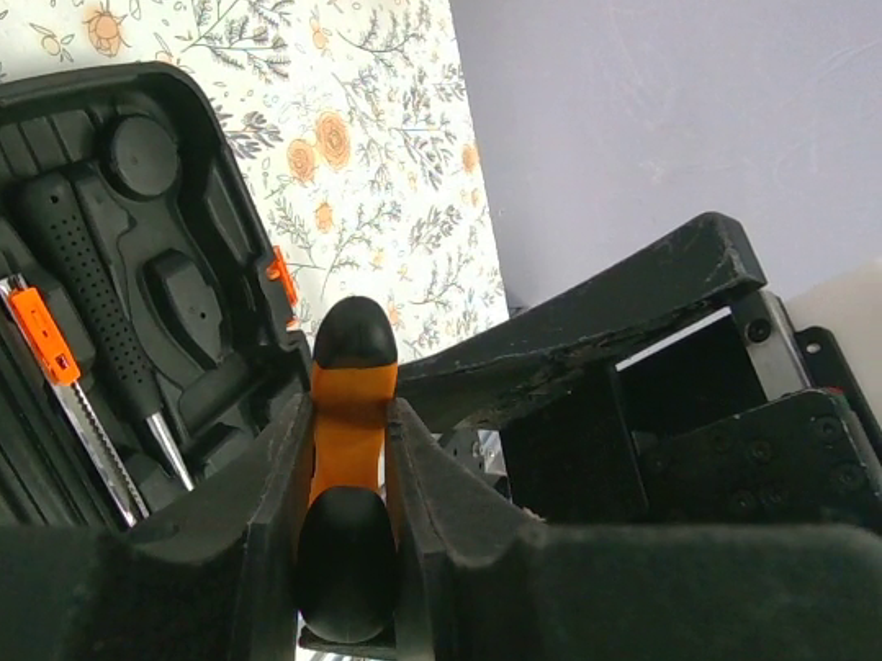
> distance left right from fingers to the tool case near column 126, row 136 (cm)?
10 cm to the left.
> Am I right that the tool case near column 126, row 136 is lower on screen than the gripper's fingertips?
No.
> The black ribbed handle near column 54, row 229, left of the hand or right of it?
Left.
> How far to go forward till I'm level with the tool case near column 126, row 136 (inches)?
~6 in.
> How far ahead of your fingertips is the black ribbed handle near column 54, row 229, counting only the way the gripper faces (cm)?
~10 cm.
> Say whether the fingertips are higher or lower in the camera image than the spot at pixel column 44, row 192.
Lower.
